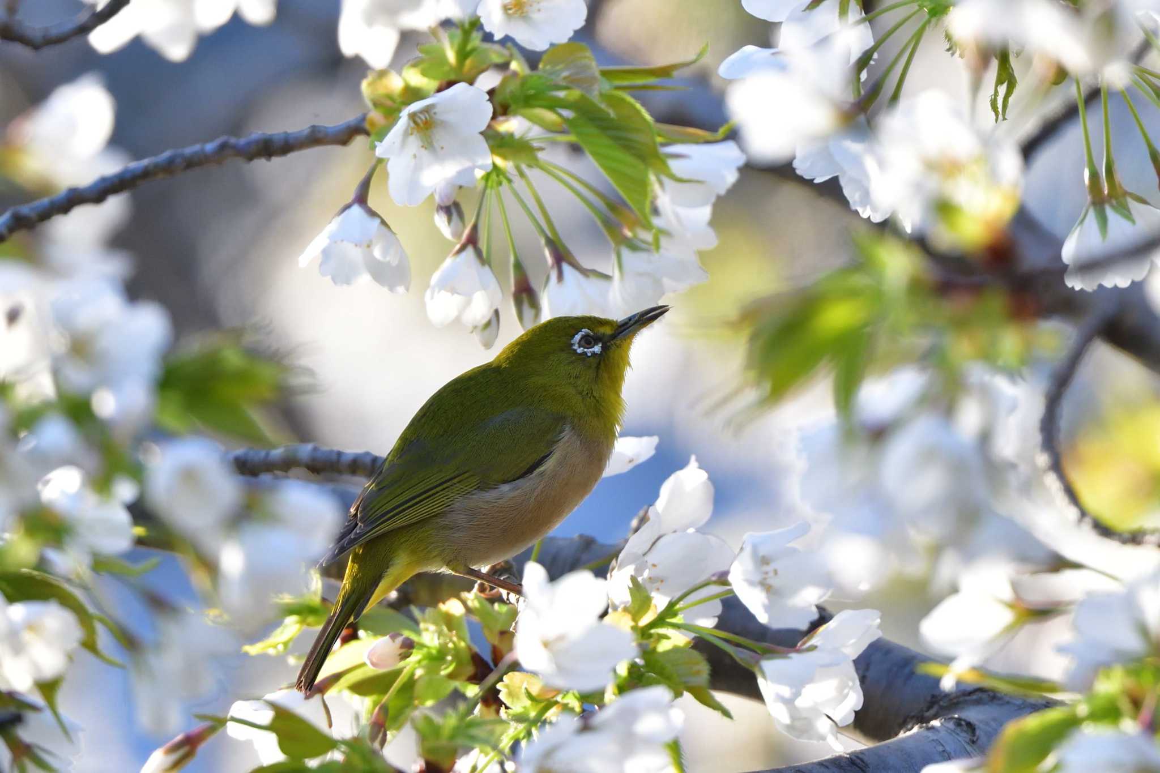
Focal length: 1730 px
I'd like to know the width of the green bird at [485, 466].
Around 36mm
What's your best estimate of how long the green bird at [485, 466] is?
Around 110mm
